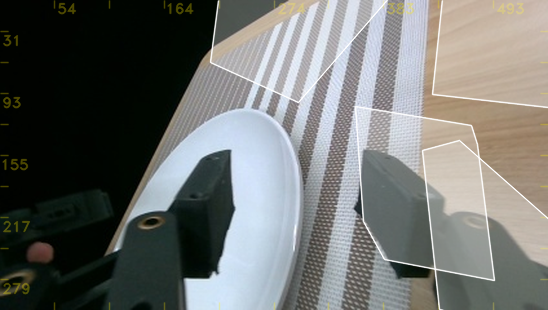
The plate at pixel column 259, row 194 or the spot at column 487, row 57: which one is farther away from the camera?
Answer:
the plate at pixel column 259, row 194
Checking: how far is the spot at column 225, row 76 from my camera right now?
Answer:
approximately 31.8 cm
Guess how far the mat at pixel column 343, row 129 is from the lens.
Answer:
approximately 16.2 cm
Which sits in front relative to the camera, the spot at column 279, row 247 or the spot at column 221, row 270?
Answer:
the spot at column 279, row 247
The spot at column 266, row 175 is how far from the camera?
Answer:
approximately 18.6 cm
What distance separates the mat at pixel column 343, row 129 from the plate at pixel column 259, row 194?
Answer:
approximately 6.7 cm
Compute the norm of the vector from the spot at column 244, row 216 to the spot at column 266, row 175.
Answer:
approximately 3.0 cm
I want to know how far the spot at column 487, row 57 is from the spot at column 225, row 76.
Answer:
approximately 24.8 cm
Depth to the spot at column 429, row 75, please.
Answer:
approximately 14.2 cm
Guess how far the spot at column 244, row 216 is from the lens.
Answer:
approximately 18.1 cm
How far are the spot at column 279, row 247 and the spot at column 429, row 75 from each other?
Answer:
approximately 11.7 cm
